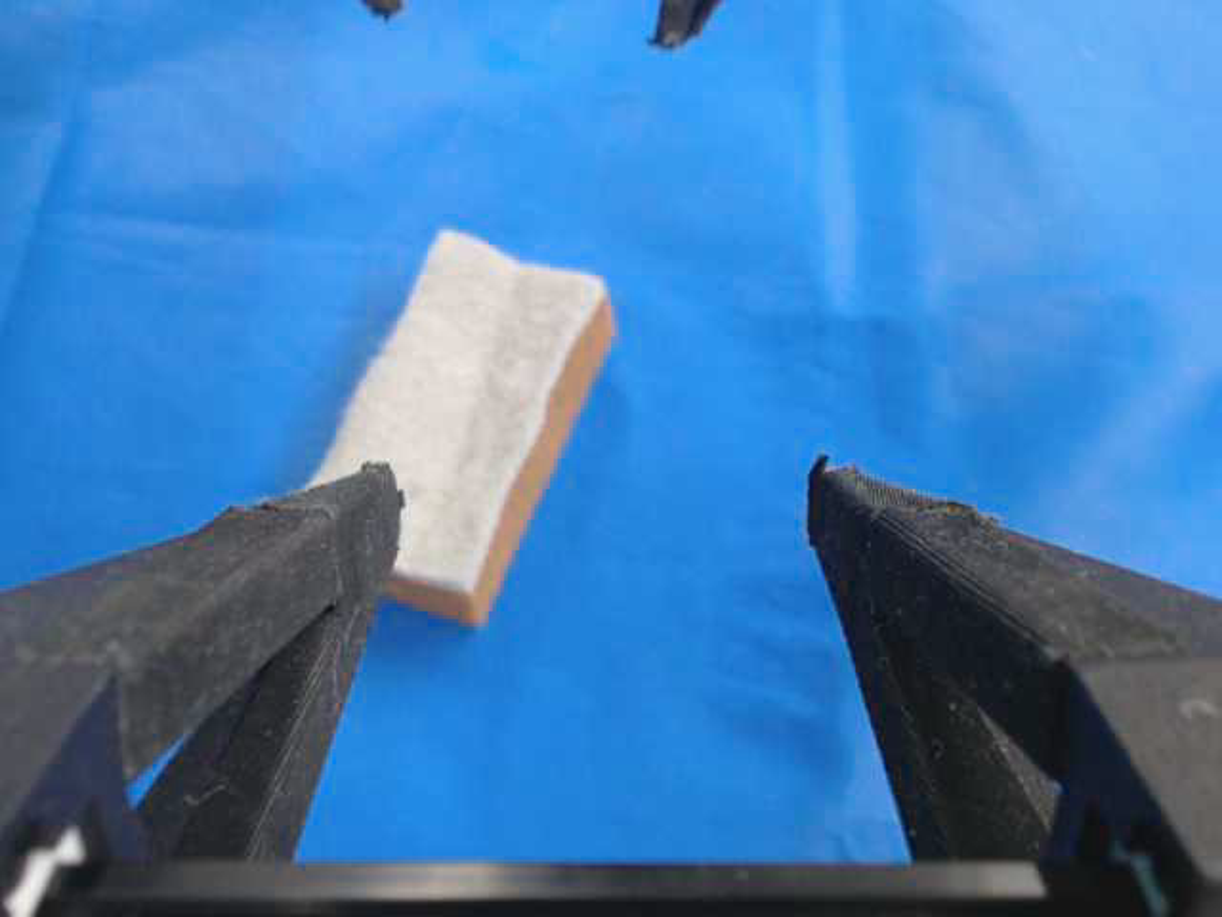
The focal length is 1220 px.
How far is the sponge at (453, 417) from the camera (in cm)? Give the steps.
Physical size ≈ 6.2 cm
Endpoints: (364, 377), (557, 465)
Apparent size = √((557 - 364)² + (465 - 377)²) = 212 px
Depth = focal length × physical size / apparent size = 1220 × 6.2 / 212 = 35.7 cm
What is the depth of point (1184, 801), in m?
0.09
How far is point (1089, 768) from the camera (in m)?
0.09
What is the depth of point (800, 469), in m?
0.36
